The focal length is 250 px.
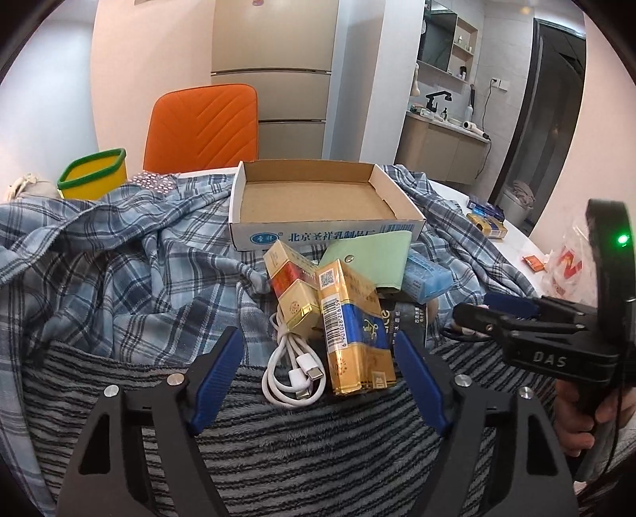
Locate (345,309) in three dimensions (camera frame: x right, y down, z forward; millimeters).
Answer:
(17, 26, 141)

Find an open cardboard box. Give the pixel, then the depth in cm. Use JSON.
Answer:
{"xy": [318, 199], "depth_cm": 36.4}

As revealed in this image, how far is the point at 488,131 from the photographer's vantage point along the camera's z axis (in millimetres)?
1393

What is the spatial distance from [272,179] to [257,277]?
0.775 feet

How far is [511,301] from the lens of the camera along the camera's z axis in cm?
17.3

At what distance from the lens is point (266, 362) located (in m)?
0.177

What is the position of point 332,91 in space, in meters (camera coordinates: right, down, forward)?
(0.103, -1.142, 1.312)

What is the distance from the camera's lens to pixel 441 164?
137.3 cm

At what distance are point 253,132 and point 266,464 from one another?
655mm

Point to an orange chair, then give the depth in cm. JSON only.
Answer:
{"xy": [202, 123], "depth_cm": 53.4}

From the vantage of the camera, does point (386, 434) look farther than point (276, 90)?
No

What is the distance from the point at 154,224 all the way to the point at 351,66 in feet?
4.816

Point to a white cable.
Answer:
(293, 370)

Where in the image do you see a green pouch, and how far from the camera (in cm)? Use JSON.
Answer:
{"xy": [373, 259], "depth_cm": 22.0}

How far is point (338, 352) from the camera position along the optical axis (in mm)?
129

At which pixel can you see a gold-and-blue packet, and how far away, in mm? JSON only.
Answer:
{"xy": [353, 330], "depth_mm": 135}

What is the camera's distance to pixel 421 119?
1.116m

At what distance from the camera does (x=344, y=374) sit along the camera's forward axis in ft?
0.399

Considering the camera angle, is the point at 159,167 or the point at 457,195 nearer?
the point at 457,195

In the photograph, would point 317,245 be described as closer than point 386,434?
No

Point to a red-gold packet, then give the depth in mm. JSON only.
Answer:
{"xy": [291, 286], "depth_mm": 170}

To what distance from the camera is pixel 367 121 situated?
43.11 inches
